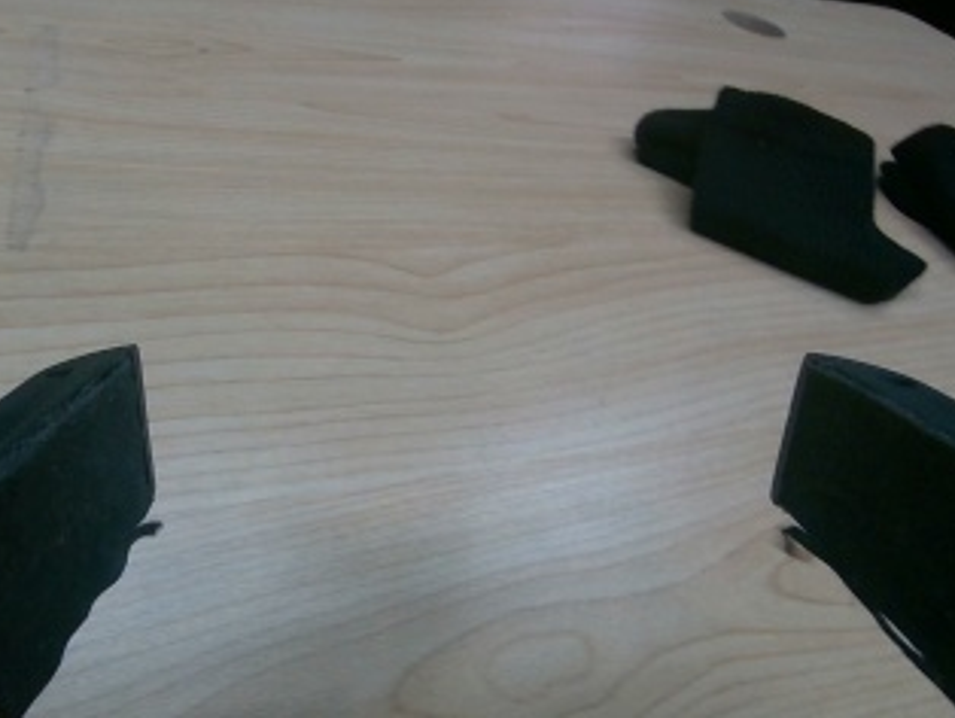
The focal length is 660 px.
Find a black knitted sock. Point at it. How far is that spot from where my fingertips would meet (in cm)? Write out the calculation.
Where the fingertips would meet: pixel (457, 397), depth ≈ 11.4 cm
Black knitted sock: pixel (774, 162), depth ≈ 26.8 cm
Forward = object depth - fingertip depth = 26.8 - 11.4 = 15.4 cm
Right of the fingertips ≈ 14.2 cm
Down from the fingertips ≈ -8.6 cm
Total distance = √(forward² + right² + down²) = √(15.4² + 14.2² + (-8.6)²) = 22.6 cm
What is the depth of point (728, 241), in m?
0.263
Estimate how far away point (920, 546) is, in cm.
7.0
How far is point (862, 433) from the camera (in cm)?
7.7
